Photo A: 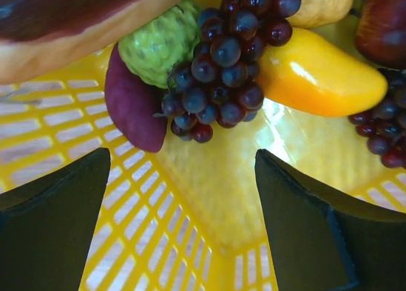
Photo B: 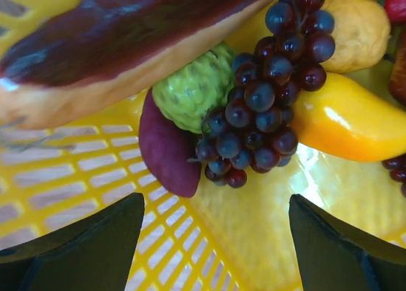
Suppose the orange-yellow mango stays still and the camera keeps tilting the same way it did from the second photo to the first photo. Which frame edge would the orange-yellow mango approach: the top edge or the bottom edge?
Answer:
The top edge.
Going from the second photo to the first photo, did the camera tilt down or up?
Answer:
Down.
